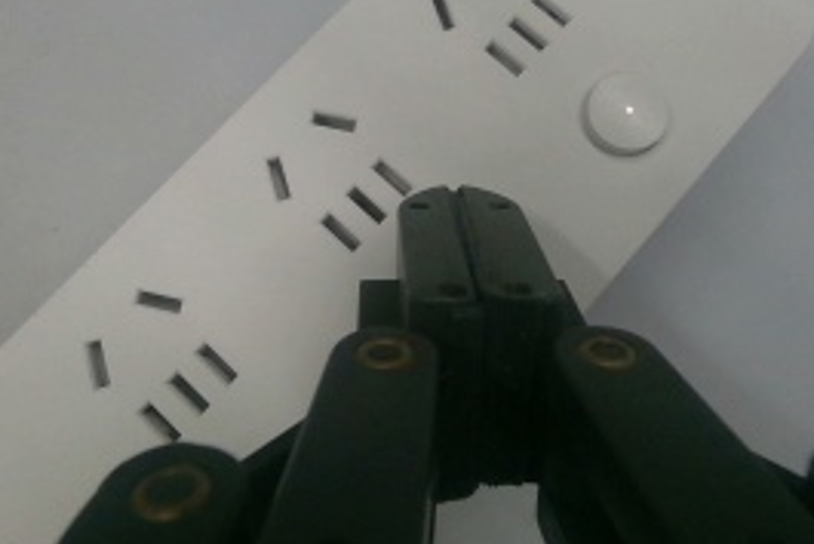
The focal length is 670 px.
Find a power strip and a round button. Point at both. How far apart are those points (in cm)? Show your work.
Power strip: at (238, 281), depth ≈ 11.1 cm
Round button: at (625, 112), depth ≈ 11.5 cm
Offset across the image ≈ 7.2 cm
Depth offset = 11.5 - 11.1 = 0.4 cm
Total distance = √(offset across the image² + depth offset²) = √(7.2² + 0.4²) = 7.2 cm
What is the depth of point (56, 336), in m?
0.110
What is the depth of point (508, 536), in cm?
12.6
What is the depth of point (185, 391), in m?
0.108
